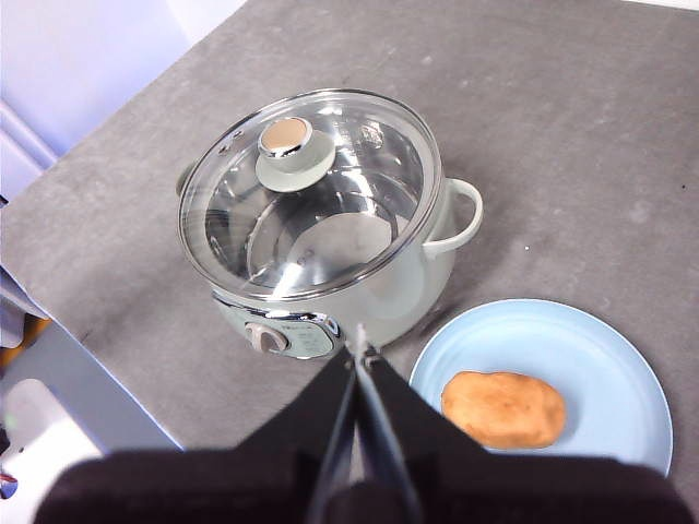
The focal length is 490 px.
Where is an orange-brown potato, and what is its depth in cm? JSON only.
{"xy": [506, 409], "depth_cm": 37.0}
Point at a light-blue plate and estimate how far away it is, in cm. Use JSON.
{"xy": [554, 343], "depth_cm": 43.8}
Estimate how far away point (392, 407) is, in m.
0.094
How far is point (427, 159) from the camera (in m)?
0.429
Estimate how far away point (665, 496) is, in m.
0.054
